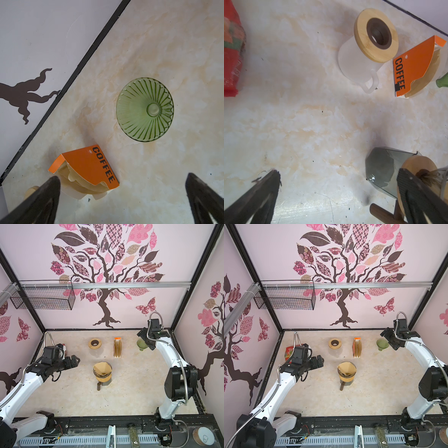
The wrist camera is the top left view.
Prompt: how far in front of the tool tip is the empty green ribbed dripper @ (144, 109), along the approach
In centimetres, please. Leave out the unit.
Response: 15.2

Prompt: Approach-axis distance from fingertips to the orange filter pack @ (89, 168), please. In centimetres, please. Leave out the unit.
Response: 12.7

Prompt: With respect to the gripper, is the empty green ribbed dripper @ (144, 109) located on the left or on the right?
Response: right

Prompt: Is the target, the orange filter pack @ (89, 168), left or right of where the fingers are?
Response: left

